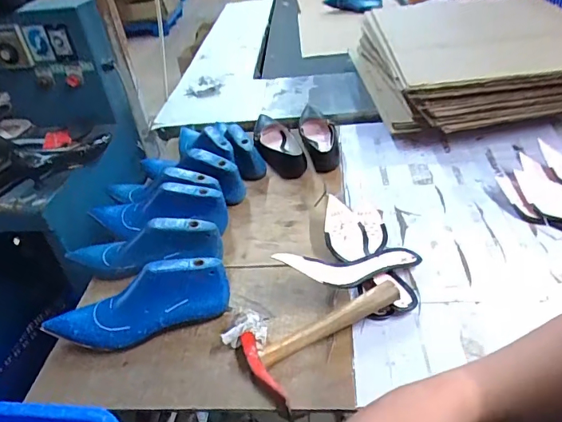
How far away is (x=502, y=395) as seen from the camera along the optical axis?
0.322m

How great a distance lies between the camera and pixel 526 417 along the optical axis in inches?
13.16

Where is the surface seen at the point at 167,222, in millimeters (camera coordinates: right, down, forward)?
(-181, 18, 707)

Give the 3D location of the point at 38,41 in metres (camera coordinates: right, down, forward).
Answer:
(-0.554, -0.388, 1.016)

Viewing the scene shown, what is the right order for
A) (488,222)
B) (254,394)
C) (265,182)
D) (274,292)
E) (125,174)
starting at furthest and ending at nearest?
(125,174)
(265,182)
(488,222)
(274,292)
(254,394)

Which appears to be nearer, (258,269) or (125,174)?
(258,269)

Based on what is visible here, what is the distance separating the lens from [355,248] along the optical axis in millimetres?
721

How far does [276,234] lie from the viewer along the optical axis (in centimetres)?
81.2

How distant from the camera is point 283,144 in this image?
1.022 m

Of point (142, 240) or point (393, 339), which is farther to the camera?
point (142, 240)

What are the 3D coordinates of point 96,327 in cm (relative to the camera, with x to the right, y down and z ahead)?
(-25.6, 16.2, 61.9)

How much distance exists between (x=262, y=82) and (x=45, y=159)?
646mm

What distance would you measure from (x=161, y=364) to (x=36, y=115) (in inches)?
34.05

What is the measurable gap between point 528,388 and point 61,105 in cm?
114.4

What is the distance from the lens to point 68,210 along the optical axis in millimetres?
965

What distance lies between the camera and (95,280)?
0.753m

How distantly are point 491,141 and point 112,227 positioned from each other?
2.666ft

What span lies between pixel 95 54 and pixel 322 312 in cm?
81.0

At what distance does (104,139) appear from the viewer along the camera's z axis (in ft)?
3.361

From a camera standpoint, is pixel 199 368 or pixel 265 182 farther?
pixel 265 182

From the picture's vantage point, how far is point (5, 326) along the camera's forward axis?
1506mm

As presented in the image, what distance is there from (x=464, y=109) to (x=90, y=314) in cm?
79.9

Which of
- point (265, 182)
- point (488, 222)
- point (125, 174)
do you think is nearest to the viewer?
point (488, 222)
